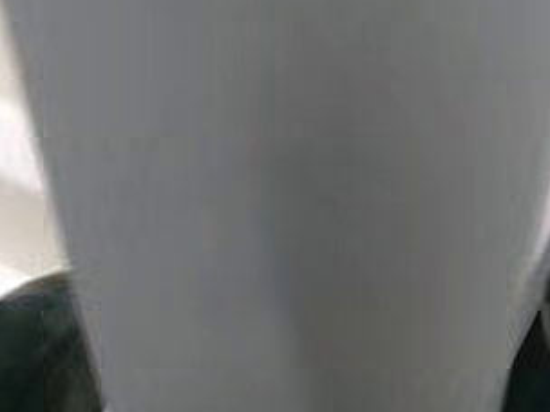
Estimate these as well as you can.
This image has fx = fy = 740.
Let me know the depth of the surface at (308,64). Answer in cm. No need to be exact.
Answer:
4cm.
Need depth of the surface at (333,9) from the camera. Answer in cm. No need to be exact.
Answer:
4cm.
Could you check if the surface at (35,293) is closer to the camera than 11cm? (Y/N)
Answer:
Y.
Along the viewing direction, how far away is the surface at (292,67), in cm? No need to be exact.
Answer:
4cm.
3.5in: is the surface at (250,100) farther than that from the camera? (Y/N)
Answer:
N.
